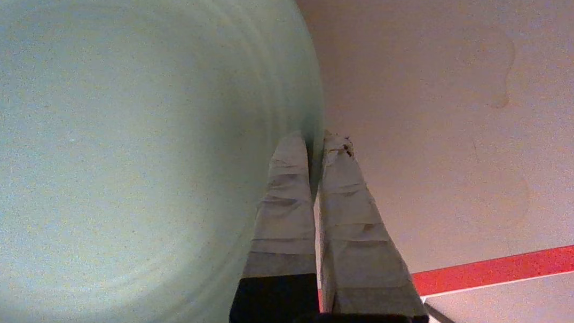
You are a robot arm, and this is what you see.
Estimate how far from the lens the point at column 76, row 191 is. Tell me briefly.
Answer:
Close to 152 mm.
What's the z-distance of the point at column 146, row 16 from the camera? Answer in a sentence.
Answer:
The camera is 146 mm from the point at column 146, row 16.
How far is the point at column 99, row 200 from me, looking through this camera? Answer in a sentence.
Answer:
I'd say 151 mm.
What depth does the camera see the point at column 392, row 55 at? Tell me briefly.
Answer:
Maybe 140 mm.
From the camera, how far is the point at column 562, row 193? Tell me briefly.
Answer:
About 134 mm.
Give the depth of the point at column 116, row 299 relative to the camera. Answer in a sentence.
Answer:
It's 153 mm away.
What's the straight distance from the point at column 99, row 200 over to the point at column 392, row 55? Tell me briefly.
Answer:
Roughly 141 mm in a straight line.
